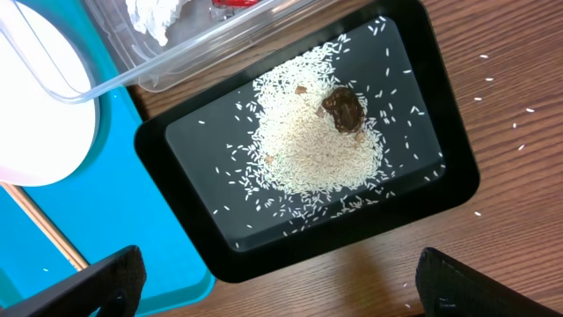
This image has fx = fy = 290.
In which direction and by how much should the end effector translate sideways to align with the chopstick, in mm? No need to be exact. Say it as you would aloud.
Left three hundred nine millimetres.
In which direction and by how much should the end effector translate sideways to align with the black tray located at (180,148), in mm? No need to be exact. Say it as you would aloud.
Left one hundred five millimetres.
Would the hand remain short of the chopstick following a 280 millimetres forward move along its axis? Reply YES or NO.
NO.
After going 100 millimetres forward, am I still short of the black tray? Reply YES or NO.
YES.
